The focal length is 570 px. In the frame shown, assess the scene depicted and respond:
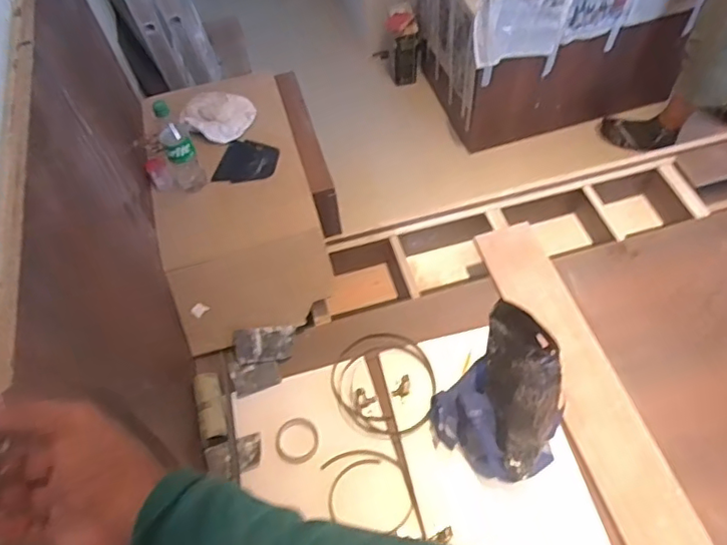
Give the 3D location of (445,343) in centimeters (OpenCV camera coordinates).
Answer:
(18.4, 15.8, 127.3)

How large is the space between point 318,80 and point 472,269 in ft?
3.617

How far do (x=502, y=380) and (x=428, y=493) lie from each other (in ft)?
0.873

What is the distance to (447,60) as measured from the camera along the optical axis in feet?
6.393

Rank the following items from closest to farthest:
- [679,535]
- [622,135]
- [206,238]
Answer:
[679,535] → [206,238] → [622,135]

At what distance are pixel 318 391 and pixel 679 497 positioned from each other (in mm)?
716

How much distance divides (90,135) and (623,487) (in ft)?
3.818

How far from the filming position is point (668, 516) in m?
1.046

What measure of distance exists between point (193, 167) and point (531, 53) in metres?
1.049

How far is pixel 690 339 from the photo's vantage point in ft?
4.361

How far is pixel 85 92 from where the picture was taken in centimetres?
101.8

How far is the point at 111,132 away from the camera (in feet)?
3.648

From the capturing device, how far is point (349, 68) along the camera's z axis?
2.256m

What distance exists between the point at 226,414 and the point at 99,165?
0.530 m

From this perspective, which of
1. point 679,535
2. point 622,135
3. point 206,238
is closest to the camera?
point 679,535

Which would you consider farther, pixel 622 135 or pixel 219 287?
pixel 622 135

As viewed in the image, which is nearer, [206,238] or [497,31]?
[206,238]

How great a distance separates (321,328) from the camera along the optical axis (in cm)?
133.1

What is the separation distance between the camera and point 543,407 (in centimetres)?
95.8

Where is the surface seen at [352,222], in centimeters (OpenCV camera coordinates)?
(-4.0, -17.9, 205.2)

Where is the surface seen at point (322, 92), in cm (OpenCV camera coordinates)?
(-15.7, -68.7, 217.2)

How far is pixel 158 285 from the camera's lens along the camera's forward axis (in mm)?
1141
